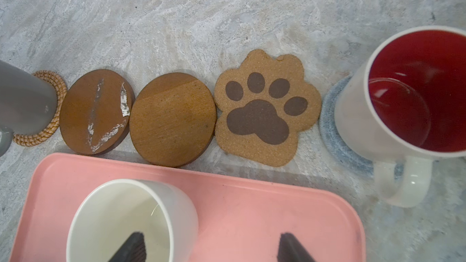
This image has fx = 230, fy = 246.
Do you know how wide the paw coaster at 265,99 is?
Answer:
about 4.6 inches
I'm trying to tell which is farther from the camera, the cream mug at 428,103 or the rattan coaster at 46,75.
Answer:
the rattan coaster
